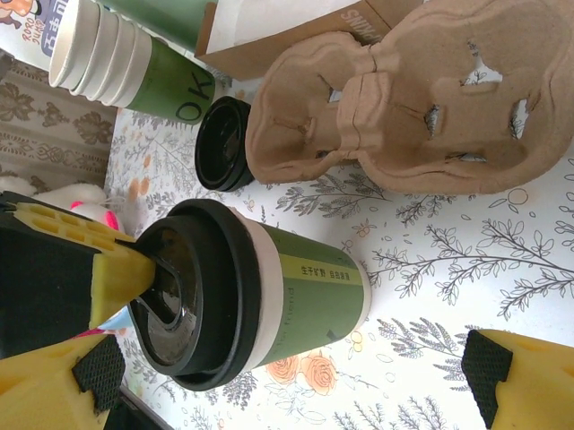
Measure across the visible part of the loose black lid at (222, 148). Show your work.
True size ≈ 9.2 cm
Endpoints: (220, 98), (225, 191)
Size in the image = √((225 − 220)² + (191 − 98)²) = 93 px
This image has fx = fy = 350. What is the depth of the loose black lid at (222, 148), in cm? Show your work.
Depth = focal length × true size ÷ size in the image = 350 × 9.2 ÷ 93 = 34.6 cm
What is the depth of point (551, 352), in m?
0.075
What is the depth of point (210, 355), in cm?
13.9
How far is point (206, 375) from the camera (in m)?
0.145
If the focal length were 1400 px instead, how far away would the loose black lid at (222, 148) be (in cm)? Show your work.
Depth = focal length × true size ÷ size in the image = 1400 × 9.2 ÷ 93 = 138.5 cm
